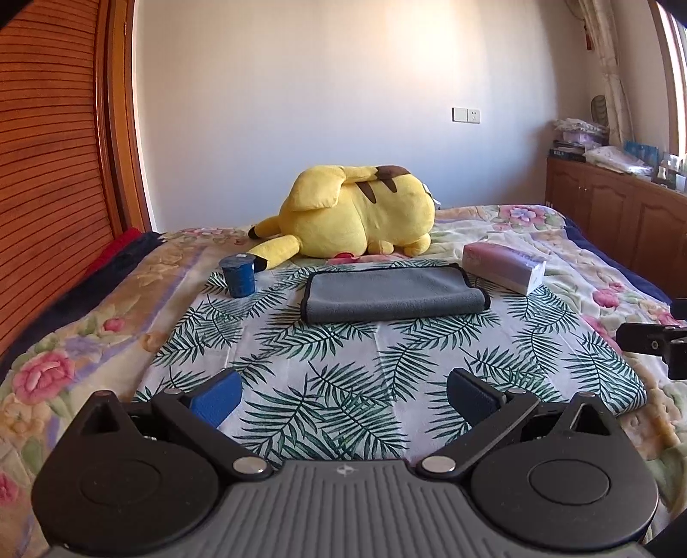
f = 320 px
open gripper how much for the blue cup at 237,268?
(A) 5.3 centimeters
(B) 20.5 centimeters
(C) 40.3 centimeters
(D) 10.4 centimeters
(A)
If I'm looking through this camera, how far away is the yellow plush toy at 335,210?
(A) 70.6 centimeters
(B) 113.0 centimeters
(A)
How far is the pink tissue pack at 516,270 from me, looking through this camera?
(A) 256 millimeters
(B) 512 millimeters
(B)
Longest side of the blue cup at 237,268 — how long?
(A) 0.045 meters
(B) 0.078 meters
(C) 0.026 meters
(B)
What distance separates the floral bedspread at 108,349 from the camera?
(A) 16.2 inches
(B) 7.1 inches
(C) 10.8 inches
(A)
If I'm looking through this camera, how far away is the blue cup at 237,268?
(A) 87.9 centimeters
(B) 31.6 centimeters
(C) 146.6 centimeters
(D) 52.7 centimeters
(D)
